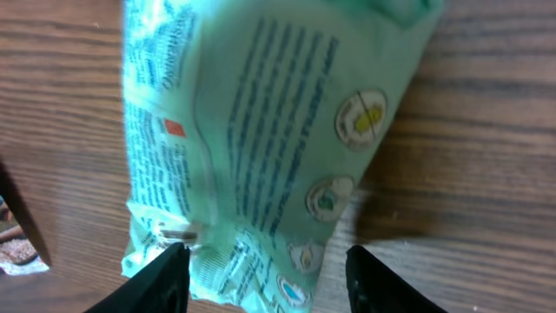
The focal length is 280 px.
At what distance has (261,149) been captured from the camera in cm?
7.1

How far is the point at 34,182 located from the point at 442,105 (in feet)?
0.620

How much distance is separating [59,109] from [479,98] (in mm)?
158

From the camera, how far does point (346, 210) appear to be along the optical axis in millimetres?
100

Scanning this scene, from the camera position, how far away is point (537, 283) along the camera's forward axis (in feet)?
0.293

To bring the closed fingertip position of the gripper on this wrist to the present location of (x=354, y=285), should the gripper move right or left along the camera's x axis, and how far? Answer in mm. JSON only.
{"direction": "right", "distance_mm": 24}

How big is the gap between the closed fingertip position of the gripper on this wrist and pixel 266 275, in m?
0.006

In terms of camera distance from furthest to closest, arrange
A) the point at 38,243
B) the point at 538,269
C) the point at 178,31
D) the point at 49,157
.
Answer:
the point at 38,243
the point at 49,157
the point at 538,269
the point at 178,31

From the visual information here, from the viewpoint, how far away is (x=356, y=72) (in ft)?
0.206

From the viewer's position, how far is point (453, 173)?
0.085 meters

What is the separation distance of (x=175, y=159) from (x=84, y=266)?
0.429 feet

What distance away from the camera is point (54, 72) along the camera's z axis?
0.117 m

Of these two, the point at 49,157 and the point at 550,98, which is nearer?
the point at 550,98

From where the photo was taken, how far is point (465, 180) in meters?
0.085

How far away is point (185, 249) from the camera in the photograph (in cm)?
9.2

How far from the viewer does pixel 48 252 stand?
16.6 cm

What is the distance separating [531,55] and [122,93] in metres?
0.131

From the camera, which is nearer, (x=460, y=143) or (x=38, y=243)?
(x=460, y=143)

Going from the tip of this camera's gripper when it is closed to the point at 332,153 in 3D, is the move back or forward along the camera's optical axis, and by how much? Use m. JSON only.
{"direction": "back", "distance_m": 0.025}

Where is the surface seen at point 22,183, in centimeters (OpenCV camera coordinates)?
(-13.6, 1.5, 15.0)

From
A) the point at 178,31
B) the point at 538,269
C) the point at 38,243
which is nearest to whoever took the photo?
the point at 178,31

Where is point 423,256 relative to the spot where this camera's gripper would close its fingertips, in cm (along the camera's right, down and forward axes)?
(5.2, 0.0, 0.3)

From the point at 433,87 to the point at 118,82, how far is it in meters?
0.110

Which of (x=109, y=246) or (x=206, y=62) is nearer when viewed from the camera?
(x=206, y=62)

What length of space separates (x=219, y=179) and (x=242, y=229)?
0.019 meters

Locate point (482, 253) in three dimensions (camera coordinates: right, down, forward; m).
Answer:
(0.068, 0.032, 0.091)

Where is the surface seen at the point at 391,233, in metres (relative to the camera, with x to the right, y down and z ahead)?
(0.040, 0.027, 0.098)
